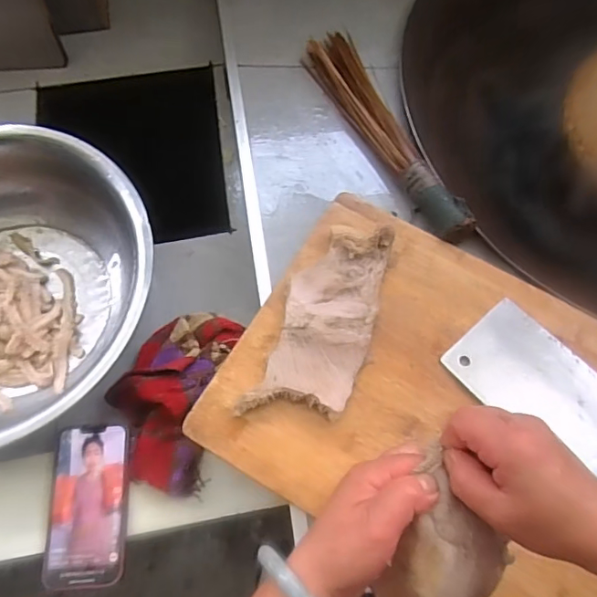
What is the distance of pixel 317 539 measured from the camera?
1.025 feet

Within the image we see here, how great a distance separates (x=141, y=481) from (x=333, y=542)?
27.2 cm

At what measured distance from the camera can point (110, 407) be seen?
1.833ft

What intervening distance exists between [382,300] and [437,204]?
13.0 centimetres

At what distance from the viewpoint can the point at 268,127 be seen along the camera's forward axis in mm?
638

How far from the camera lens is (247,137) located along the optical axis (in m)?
0.632

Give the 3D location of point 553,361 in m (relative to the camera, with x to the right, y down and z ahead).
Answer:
(0.250, 0.062, 0.501)

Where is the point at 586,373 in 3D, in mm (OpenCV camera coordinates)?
(279, 73, 495)

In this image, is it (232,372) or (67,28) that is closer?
(232,372)

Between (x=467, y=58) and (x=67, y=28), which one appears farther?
(x=467, y=58)

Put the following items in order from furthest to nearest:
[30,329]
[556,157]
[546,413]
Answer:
[556,157] → [30,329] → [546,413]

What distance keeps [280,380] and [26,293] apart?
0.326m

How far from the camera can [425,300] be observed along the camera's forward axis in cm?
52.7

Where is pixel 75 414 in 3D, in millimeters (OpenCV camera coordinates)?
(-243, 127, 556)

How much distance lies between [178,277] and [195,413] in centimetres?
21.7

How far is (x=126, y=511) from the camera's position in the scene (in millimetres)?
503

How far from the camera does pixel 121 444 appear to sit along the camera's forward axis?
0.520 metres

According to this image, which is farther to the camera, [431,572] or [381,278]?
[381,278]

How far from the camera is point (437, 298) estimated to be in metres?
0.530

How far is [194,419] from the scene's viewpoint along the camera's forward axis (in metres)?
0.470

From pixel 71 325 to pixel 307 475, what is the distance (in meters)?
0.328

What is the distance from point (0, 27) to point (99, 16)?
0.141 m

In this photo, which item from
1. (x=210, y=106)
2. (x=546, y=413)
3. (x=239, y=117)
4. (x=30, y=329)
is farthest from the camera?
(x=210, y=106)
